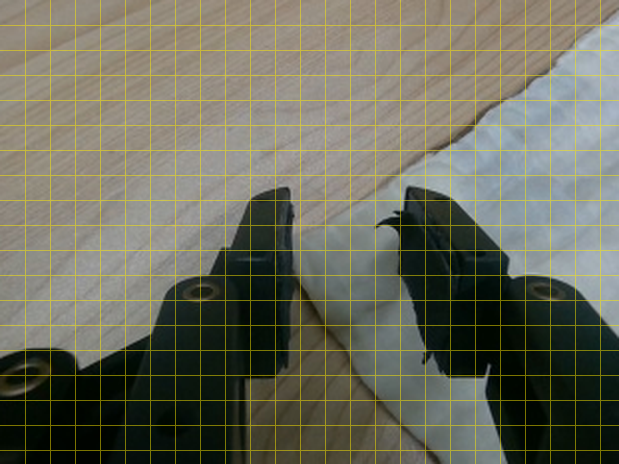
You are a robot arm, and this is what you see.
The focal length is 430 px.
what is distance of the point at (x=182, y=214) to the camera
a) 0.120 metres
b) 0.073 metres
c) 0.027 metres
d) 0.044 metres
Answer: a
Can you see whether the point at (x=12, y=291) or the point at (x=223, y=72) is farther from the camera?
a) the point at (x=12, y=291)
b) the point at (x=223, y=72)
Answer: b
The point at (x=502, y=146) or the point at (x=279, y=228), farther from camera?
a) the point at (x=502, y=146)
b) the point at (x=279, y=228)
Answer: a
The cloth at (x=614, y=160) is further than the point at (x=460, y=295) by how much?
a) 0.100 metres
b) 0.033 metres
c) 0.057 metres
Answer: c
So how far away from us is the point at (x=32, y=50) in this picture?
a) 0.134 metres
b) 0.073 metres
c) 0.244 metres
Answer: a
